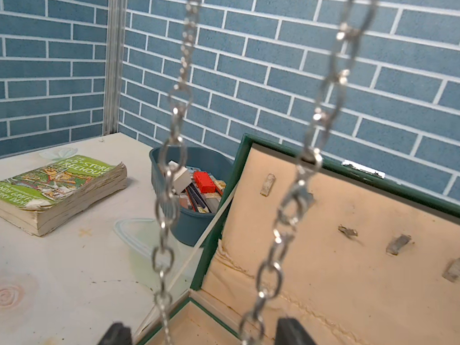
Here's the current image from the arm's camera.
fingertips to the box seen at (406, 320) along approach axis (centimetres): 11.0
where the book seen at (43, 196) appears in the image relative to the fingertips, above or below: above
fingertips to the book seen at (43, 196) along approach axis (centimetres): 32.8
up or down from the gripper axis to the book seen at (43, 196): down
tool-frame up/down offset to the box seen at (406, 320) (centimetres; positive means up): -13.9
